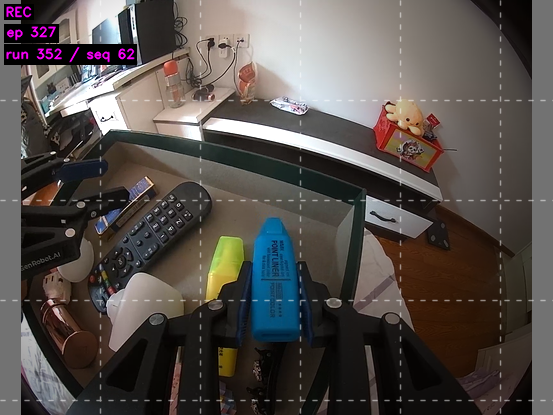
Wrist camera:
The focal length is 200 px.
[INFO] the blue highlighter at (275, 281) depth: 4 in
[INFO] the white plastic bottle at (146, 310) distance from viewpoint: 3 in
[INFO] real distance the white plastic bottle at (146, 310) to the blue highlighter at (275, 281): 3 in
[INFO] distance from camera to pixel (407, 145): 28 in
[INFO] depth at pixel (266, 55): 29 in
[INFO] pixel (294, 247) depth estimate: 6 in
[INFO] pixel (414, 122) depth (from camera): 24 in
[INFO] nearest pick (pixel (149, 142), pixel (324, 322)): Pixel (324, 322)
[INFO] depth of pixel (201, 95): 32 in
